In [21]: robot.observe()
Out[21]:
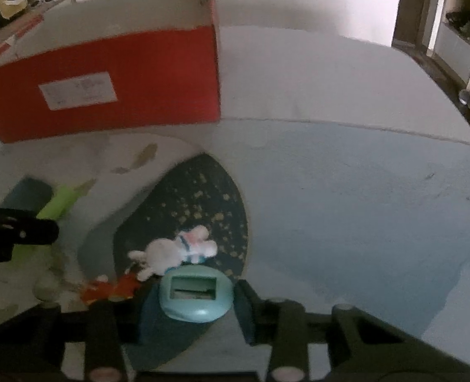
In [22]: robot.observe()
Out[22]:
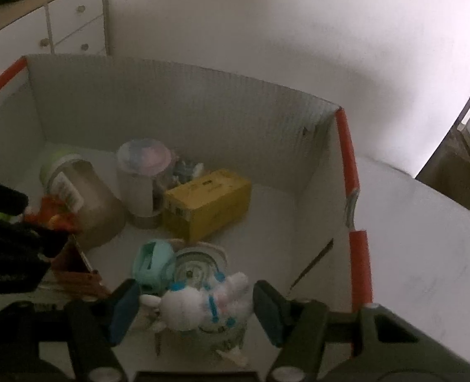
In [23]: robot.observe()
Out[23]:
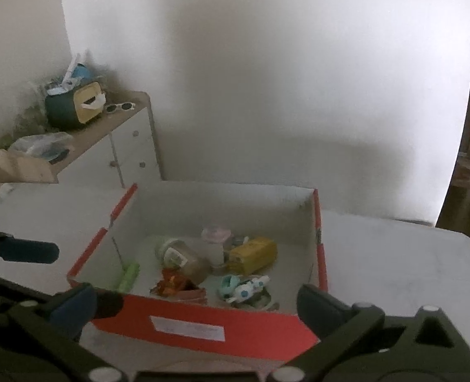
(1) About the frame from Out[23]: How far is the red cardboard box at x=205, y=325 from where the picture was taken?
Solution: 28.2 centimetres.
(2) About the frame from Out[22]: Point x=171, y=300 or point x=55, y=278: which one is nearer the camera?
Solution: Point x=171, y=300.
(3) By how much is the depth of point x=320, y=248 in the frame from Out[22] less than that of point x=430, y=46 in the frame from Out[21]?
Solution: 199.7 centimetres.
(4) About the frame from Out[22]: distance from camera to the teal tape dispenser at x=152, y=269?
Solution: 17.6 centimetres.
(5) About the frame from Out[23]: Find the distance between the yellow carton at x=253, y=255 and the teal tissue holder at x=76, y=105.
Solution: 80.7 centimetres.
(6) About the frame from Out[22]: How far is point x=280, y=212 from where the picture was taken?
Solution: 27.4 centimetres.
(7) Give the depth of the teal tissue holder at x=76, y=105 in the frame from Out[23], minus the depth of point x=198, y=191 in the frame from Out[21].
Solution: 63.7 centimetres.
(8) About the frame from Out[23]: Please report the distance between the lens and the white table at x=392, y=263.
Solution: 42.5 centimetres.
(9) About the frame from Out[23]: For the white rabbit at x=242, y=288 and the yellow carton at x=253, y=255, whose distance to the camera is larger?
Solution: The yellow carton.
